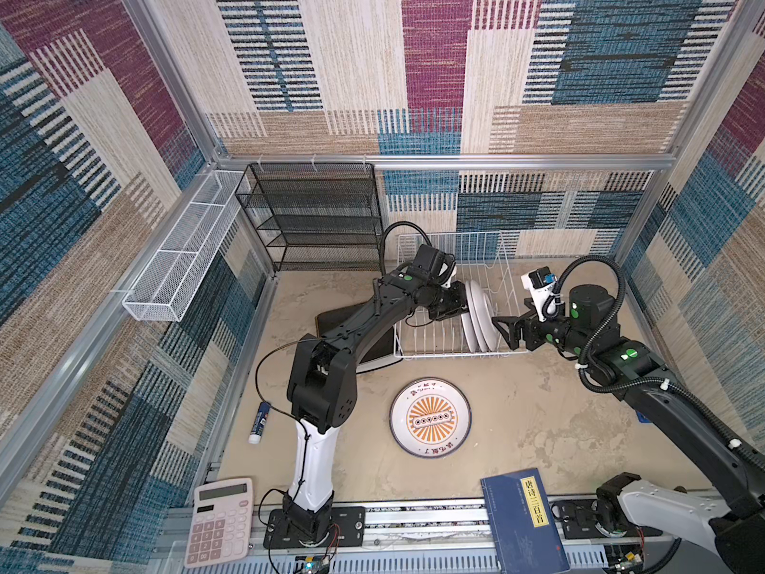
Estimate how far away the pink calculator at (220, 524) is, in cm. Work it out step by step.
Endpoints: (188, 522), (252, 525)
True size: about 13.2 cm
Size in the image = sqrt((252 - 188)^2 + (525 - 522)^2) = 64 px
Focal length: about 360 px
Depth = focal length * true size / size in the image = 360 * 13.2 / 64 = 74.2 cm
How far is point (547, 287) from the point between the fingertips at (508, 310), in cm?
13.5
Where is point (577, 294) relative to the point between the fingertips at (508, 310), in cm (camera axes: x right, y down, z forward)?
7.0, -3.1, -18.1
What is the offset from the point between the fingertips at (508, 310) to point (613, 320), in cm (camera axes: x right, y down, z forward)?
11.7, 0.8, -20.0
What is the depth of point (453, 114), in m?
0.88
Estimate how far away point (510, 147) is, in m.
0.96
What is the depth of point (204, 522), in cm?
73.9
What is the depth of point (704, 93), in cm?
82.9
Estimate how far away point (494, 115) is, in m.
0.89
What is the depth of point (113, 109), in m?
0.66
